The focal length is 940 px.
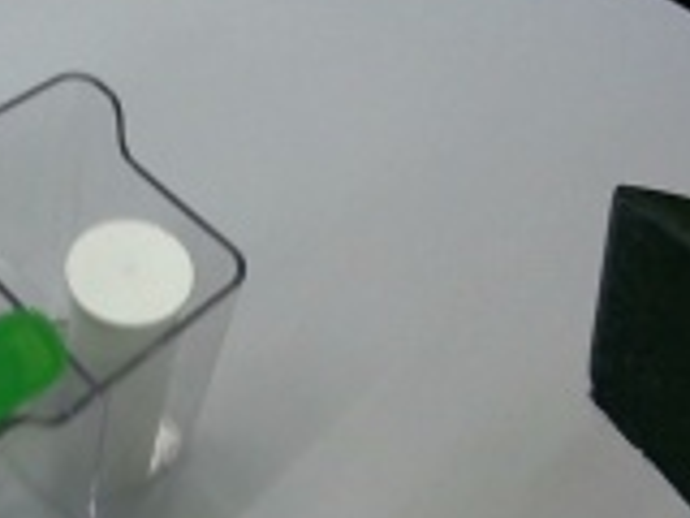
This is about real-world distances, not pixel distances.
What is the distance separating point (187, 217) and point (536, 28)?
27.1 centimetres

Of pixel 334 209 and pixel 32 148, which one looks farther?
pixel 334 209

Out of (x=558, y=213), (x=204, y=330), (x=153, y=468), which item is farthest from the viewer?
(x=558, y=213)

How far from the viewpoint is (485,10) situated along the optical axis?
0.431 m

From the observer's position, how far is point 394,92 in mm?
383

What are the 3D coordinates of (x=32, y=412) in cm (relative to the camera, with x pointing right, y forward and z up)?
(-5.4, 15.9, -2.7)

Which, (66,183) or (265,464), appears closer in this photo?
(66,183)

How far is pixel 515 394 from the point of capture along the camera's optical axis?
310 mm

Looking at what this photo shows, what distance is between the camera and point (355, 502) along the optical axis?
27.4cm

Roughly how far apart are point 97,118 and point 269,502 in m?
0.120

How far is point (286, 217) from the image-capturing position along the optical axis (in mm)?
330

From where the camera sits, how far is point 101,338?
0.612 ft

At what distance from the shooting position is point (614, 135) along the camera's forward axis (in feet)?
1.308

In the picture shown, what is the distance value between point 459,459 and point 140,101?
172mm

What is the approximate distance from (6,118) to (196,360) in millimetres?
69

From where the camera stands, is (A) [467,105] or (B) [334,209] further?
(A) [467,105]

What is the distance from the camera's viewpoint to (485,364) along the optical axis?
12.35 inches

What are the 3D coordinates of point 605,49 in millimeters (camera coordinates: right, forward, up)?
(115, 435, 94)

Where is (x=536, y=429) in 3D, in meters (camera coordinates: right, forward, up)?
(0.057, 0.305, -0.051)

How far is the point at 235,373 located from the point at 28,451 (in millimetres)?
124

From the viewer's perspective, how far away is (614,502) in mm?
296

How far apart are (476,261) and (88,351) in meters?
0.180

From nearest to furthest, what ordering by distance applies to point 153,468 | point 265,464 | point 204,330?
point 204,330 → point 153,468 → point 265,464
